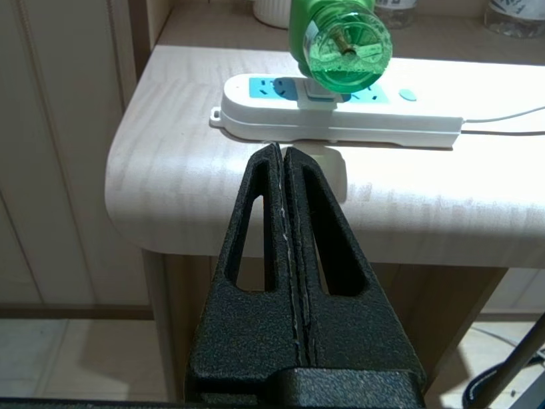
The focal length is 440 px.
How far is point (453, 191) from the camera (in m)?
0.285
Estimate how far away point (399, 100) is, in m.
0.303
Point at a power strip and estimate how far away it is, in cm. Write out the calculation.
Pixel: (277, 107)
Edges: (220, 105), (457, 115)
Apparent size = √((457 - 220)² + (115 - 105)²) = 237 px
Actual size ≈ 16.0 cm
Distance from the camera = focal length · actual size / apparent size = 440 · 16.0 / 237 = 29.7 cm
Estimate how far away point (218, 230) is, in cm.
28.9
